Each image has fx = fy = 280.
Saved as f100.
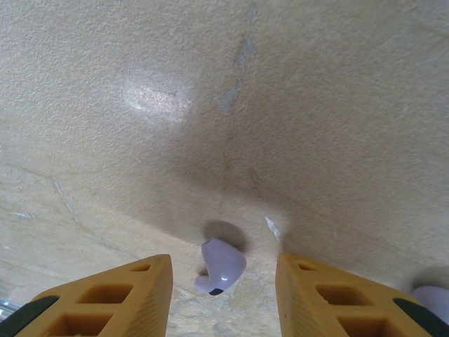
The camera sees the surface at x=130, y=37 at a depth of 0.068 m.
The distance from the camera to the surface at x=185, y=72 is 0.069 m.
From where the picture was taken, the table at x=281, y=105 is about 0.068 m away.
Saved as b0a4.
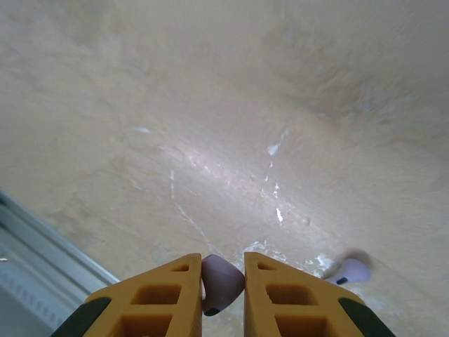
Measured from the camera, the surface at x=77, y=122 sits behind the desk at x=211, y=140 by 0.038 m.
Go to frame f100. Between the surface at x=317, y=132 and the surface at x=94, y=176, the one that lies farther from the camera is the surface at x=94, y=176.
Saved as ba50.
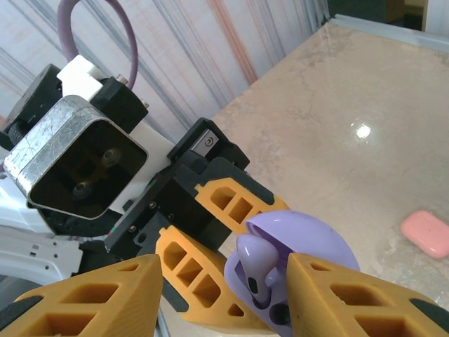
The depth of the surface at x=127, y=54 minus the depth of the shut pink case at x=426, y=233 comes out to 0.252 m.
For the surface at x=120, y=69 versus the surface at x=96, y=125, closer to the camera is the surface at x=96, y=125.
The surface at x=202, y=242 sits 0.176 m from the camera.
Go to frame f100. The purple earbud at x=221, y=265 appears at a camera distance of 0.090 m.
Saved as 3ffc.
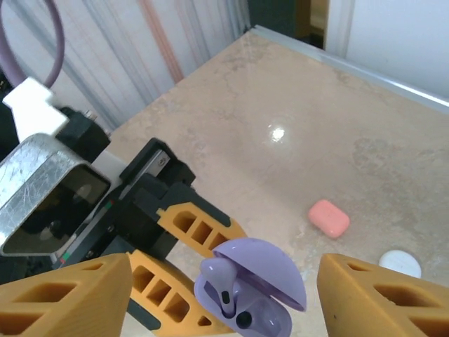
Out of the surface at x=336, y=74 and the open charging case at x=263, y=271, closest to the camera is the open charging case at x=263, y=271.
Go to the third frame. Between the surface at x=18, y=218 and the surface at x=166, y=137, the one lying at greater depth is the surface at x=166, y=137.
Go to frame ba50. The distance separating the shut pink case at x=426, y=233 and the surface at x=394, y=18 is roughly 0.566 m.
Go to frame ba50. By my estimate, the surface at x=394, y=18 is 0.667 m from the camera.
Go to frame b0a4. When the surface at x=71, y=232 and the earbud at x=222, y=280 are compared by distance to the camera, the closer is the earbud at x=222, y=280.
